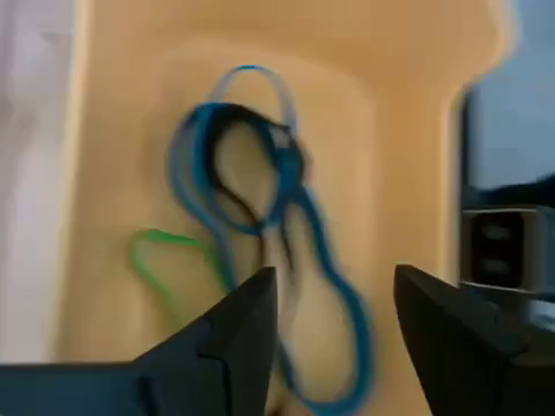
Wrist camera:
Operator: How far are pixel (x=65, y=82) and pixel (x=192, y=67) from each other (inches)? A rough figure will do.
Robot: 2
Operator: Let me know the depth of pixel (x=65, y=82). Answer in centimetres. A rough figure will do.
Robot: 16
